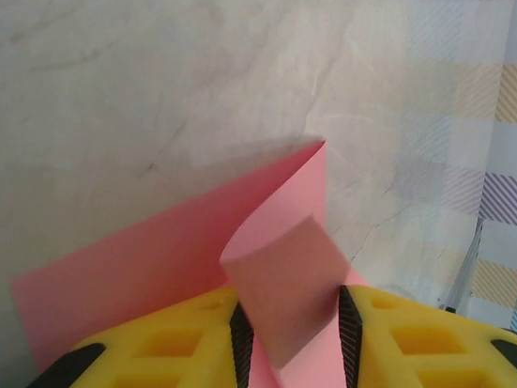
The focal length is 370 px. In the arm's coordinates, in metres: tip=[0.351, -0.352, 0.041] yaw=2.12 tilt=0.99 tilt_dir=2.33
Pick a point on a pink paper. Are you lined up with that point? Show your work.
Pink paper: pixel (281, 286)
Where the gripper would land if lowered straight down: (296, 303)
Gap right in the image: about -0.001 m
Gap up in the image: about 0.005 m
Image right, in the arm's axes = (cos(yaw), sin(yaw)) = (cos(2.12), sin(2.12)) = (-0.522, 0.853)
Image up, in the arm's axes = (-sin(yaw), cos(yaw)) = (-0.853, -0.522)
Move = gap right * image right + gap up * image up = -0.001 * (-0.522, 0.853) + 0.005 * (-0.853, -0.522) = (-0.004, -0.003) m
New position = tip + move = (0.351, -0.352) + (-0.004, -0.003) = (0.347, -0.355) m
Distance to move = sqrt((-0.004)^2 + (-0.003)^2) = 0.005 m
Lined up (within 0.02 m)? 0.005 < 0.02, so yes
